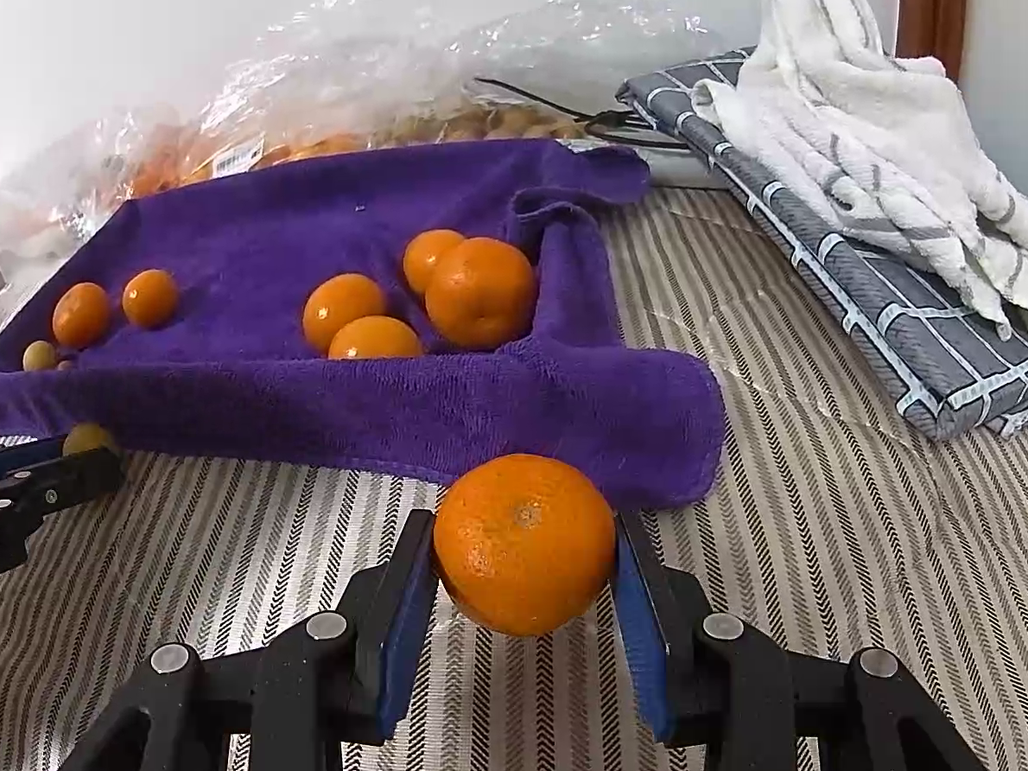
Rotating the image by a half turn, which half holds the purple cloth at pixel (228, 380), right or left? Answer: right
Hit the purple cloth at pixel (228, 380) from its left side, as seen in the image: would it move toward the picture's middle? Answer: yes
